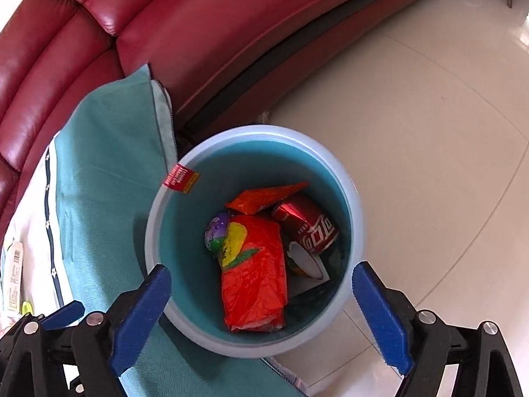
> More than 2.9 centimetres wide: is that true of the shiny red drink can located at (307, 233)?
Yes
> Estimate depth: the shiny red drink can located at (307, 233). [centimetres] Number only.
35.1
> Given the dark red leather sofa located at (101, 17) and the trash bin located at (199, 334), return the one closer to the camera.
trash bin
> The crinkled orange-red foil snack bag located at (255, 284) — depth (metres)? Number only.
0.255
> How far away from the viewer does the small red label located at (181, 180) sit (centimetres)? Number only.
28.7
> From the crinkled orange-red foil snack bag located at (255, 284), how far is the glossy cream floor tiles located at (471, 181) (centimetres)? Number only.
63.7
